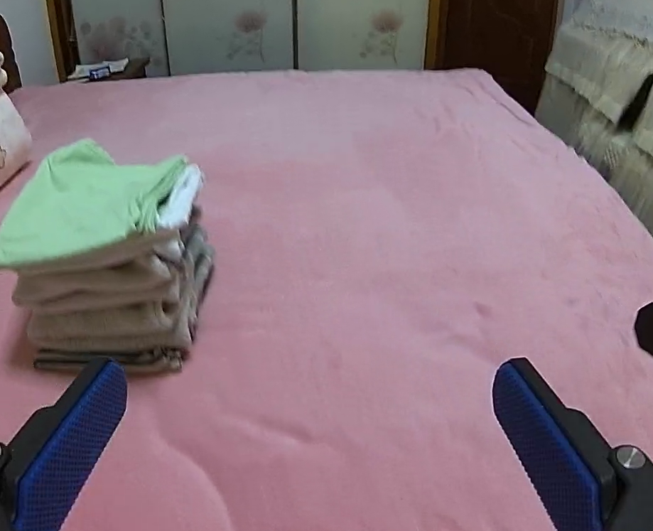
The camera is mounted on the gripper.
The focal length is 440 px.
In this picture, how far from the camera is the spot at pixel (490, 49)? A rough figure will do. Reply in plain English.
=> Close to 247 centimetres.
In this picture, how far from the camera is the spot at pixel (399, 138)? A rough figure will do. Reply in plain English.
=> Close to 110 centimetres.
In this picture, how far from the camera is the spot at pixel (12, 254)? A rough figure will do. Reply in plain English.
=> Close to 44 centimetres.
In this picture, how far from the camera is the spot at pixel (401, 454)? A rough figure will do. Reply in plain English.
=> Close to 44 centimetres.
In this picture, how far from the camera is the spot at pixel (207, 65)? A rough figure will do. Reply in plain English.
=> Close to 215 centimetres.
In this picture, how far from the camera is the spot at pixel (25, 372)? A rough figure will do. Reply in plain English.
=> Close to 51 centimetres.
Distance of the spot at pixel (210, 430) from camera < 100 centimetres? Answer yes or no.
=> yes
